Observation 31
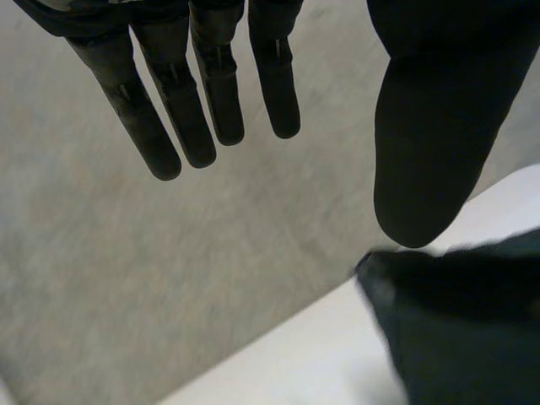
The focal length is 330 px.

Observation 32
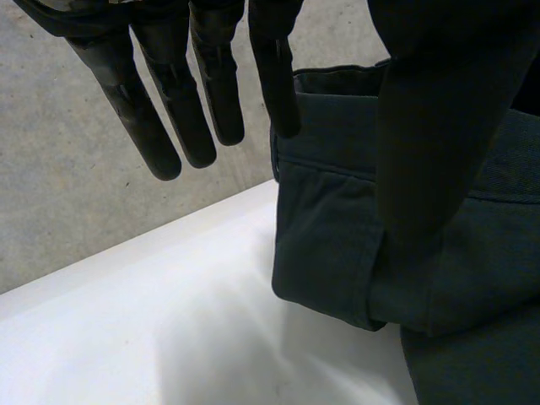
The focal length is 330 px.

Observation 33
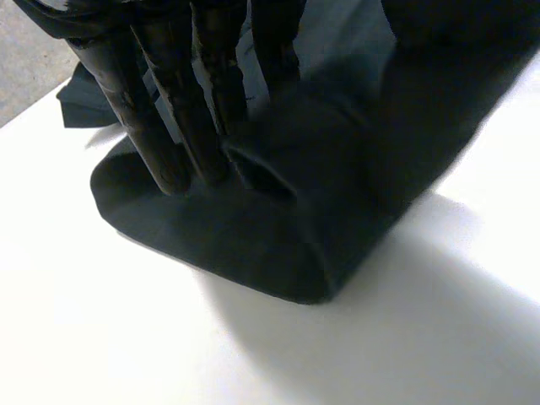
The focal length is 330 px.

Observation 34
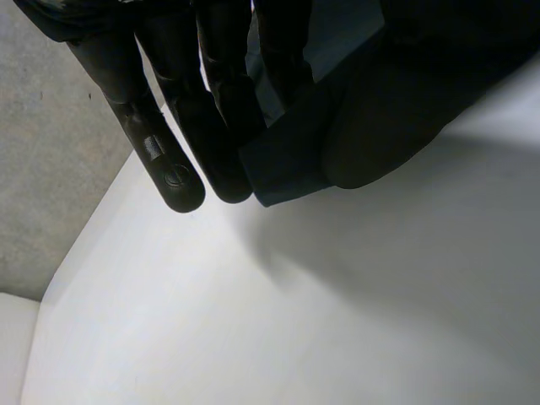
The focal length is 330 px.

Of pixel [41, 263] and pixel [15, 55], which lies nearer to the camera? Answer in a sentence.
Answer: The nearer to the camera, of pixel [41, 263] and pixel [15, 55], is pixel [15, 55].
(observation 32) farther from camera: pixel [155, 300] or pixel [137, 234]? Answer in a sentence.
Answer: Looking at pixel [155, 300] and pixel [137, 234], the one further back is pixel [137, 234].
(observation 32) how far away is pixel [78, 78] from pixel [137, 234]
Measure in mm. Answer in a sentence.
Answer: A string stretched from pixel [137, 234] to pixel [78, 78] would measure 297 millimeters.
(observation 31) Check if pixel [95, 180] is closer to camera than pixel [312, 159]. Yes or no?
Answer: yes
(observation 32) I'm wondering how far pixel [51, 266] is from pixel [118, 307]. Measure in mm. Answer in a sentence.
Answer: In the real scene, pixel [118, 307] and pixel [51, 266] are separated by 261 millimeters, point to point.
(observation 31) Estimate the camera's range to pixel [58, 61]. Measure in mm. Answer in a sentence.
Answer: From the lens, pixel [58, 61] is about 616 millimeters away.
